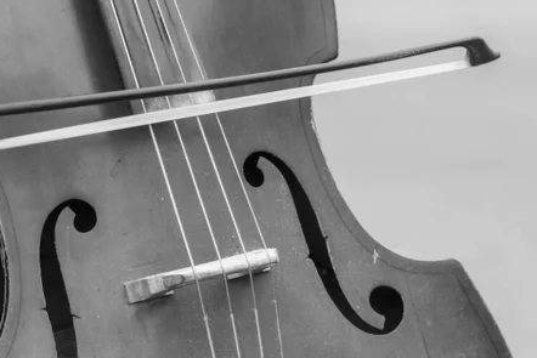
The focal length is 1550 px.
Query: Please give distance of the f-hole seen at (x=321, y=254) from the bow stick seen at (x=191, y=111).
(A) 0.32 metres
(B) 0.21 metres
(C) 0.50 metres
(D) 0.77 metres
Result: (B)
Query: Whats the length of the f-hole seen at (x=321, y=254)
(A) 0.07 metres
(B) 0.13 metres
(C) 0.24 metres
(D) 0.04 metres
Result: (C)
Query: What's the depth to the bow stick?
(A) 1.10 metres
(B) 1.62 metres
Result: (B)
